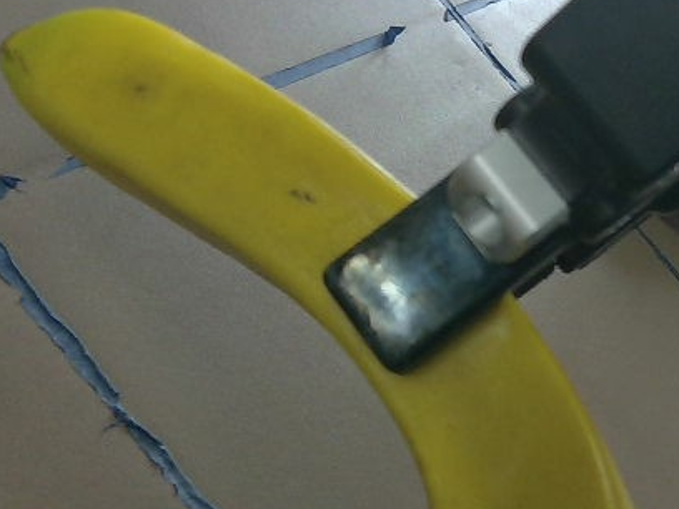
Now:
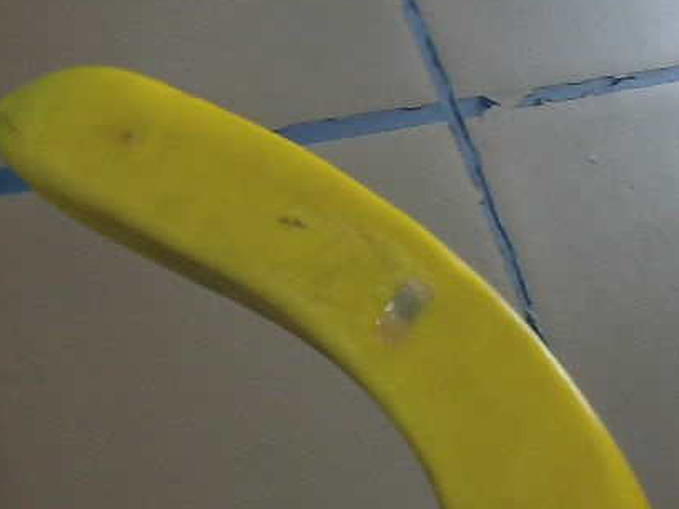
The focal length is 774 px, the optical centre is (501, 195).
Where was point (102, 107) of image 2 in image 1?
moved
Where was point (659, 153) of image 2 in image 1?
hidden
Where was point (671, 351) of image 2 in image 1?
[322, 377]
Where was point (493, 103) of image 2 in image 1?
[17, 181]
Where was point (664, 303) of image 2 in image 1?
[303, 329]
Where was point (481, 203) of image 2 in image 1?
[24, 297]
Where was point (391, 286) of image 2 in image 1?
moved
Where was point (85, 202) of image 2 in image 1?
moved
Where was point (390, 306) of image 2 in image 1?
moved
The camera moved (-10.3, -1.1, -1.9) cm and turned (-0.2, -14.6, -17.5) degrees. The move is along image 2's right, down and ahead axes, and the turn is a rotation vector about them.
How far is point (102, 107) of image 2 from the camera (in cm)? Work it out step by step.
In image 1: it moved, so can't triangulate
Depth by eye ≈ 14.9 cm
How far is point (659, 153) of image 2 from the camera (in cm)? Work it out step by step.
In image 1: hidden, so can't triangulate
Depth by eye ≈ 45.9 cm
